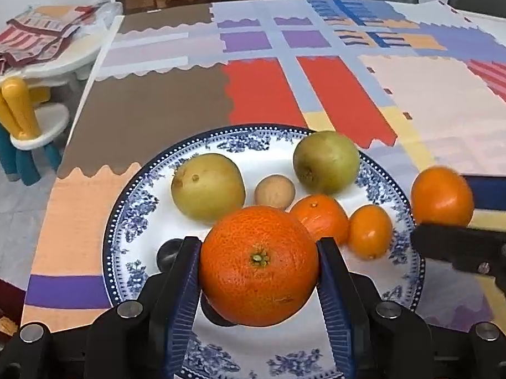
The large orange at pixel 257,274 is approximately 3.8 cm in width.
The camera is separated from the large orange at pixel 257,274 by 9.5 cm.
